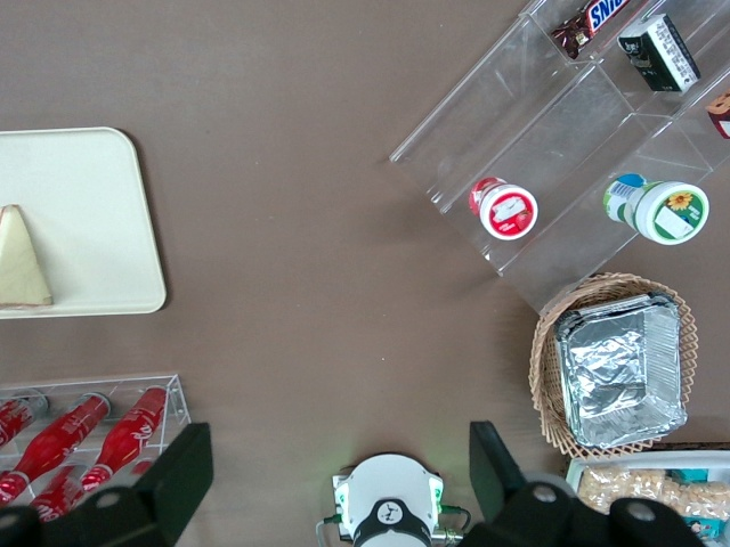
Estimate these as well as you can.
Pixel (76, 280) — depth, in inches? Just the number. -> 25.3
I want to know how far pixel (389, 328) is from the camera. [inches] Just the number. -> 26.3
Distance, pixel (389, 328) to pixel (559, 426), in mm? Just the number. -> 280
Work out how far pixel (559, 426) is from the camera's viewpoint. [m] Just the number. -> 0.652
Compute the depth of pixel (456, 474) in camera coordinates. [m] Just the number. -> 0.777
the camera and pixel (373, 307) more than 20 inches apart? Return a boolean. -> True
